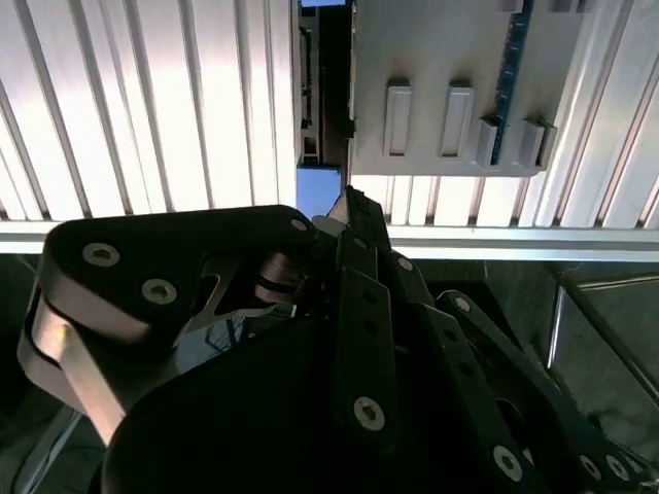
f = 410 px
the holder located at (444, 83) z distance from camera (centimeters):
30.8
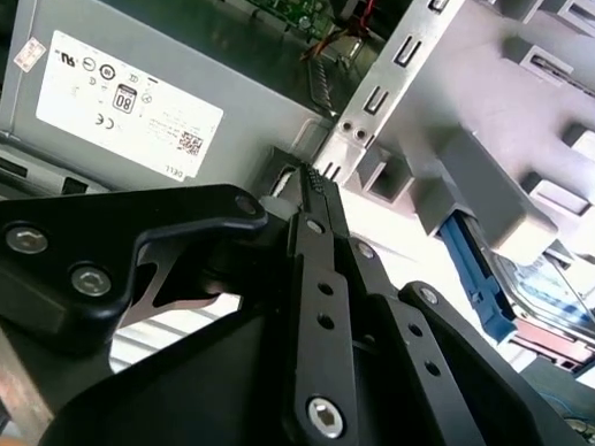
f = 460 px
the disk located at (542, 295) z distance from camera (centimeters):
30.6
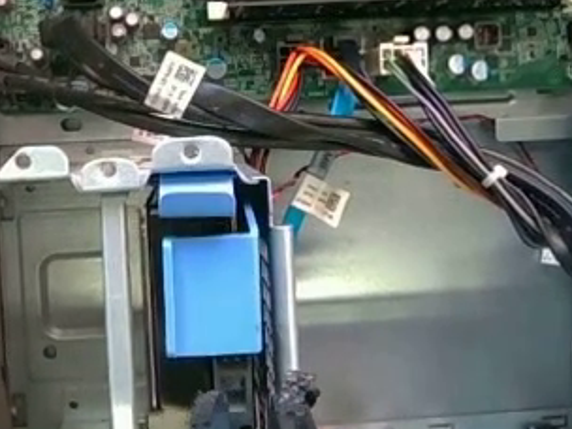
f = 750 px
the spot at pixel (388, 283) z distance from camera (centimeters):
33.5
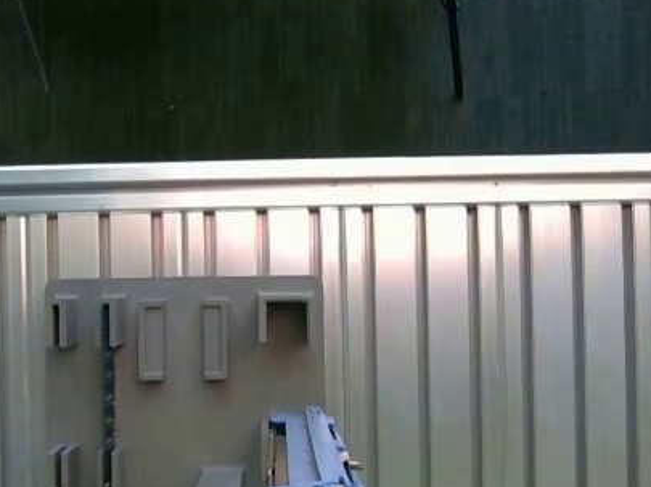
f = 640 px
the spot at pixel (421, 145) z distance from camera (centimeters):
133.4
